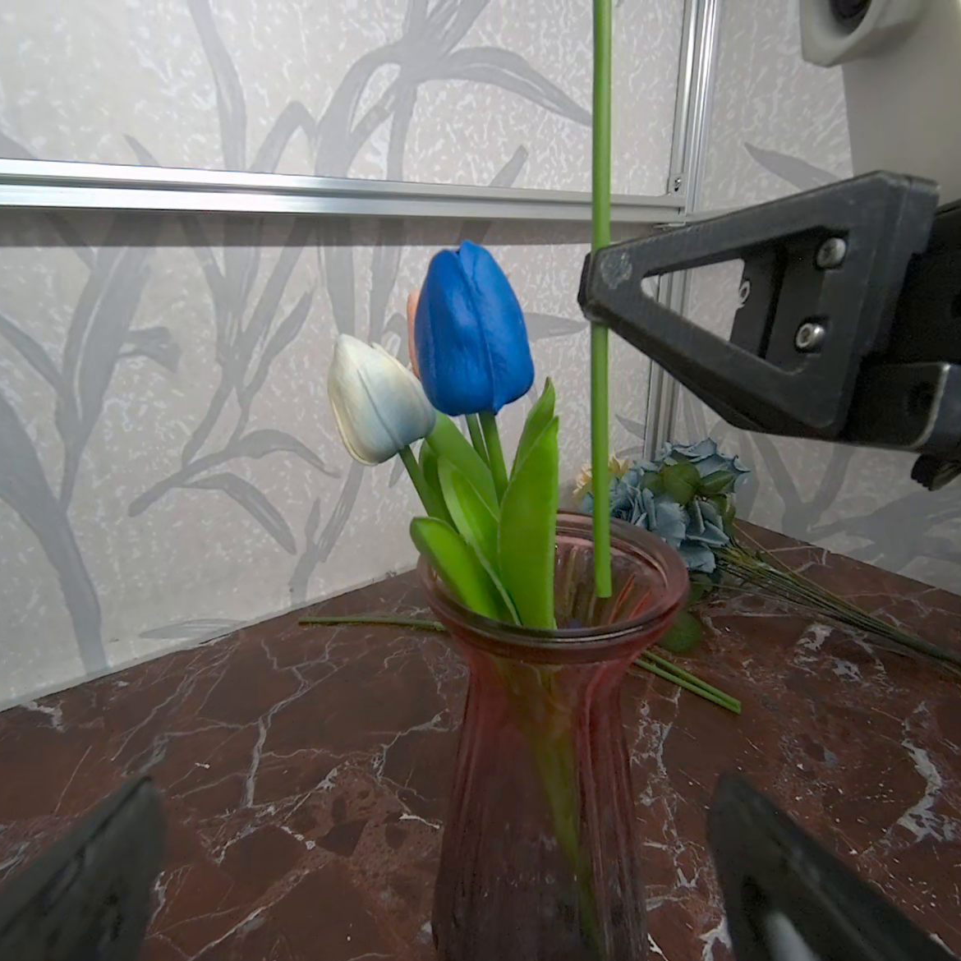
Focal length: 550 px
If you rotated the image a half turn, which side of the vase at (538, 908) would the white tulip at (384, 416) be on, left or right? right
Using a heat-style depth colormap where near is light and far is dark, would the blue tulip at (472, 343) or the vase be the darker patch? Answer the blue tulip at (472, 343) or the vase. the vase
Which is horizontally closer to the image's left edge, the white tulip at (384, 416) or the vase? the white tulip
